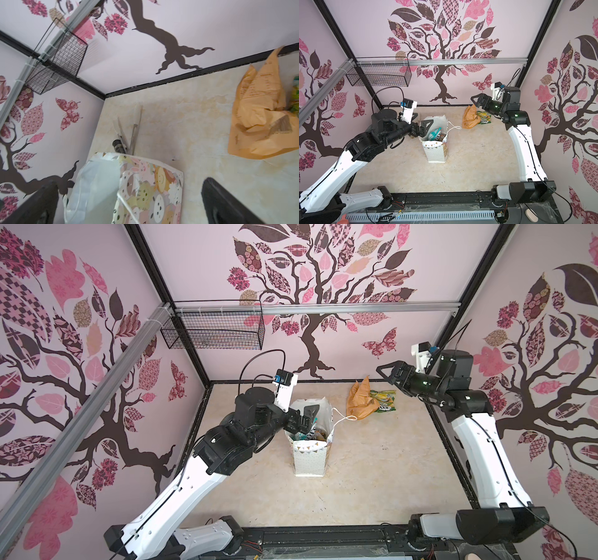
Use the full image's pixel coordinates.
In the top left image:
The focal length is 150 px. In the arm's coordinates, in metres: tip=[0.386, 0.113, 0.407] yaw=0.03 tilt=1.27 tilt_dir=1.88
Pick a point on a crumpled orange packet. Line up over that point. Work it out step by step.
Crumpled orange packet: at (257, 116)
Where the gripper would land: (254, 220)
Error right in the picture ≈ 0.095 m
Error up in the picture ≈ 0.167 m
Picture right, in the arm's axes = (cos(yaw), sin(yaw)) = (cos(0.03), sin(0.03)) = (1.000, 0.030)
Picture up, in the arm's axes = (-sin(yaw), cos(yaw)) = (-0.030, 1.000)
Move = error right × picture right + error up × picture up = 0.095 × (1.000, 0.030) + 0.167 × (-0.030, 1.000) = (0.090, 0.170) m
Goal = tip + move = (0.386, 0.113) + (0.090, 0.170) = (0.476, 0.283) m
Distance to move = √(0.090² + 0.170²) = 0.192 m
Lined up before moving (within 0.02 m)? 0.192 ≥ 0.02, so no
